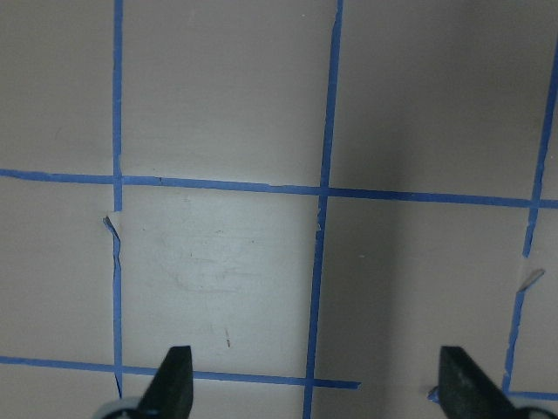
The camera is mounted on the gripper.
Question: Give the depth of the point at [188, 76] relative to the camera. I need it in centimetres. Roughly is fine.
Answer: Somewhere near 46 centimetres.

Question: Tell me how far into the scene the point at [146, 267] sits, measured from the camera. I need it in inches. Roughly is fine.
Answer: The camera is 19 inches from the point at [146, 267].

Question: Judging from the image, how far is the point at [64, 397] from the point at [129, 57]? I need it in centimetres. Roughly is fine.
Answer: I'd say 43 centimetres.

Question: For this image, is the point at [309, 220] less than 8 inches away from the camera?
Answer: no

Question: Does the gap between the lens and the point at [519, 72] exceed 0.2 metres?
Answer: yes

